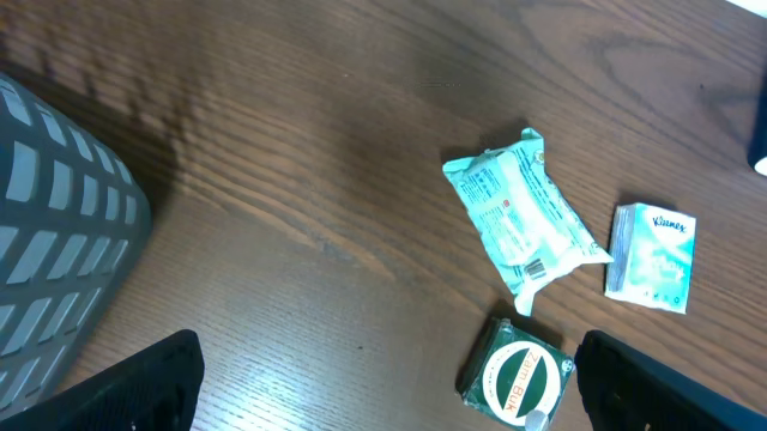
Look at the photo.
Estimate the offset from the camera to the printed barcode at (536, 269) in millimeters, expressed along x right, y down, z forward. Answer: (104, 38, 272)
Assuming camera axes x right, y down, z forward, what's the position vector of the Kleenex pack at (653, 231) with respect to the gripper fingertips, in millimeters? Answer: (200, -22, 192)
How far and in which direction is the pale green wipes packet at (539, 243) from the gripper's fingertips? Give it as x, y, z in millimeters using camera axes x right, y down, z forward. Answer: (108, -15, 177)
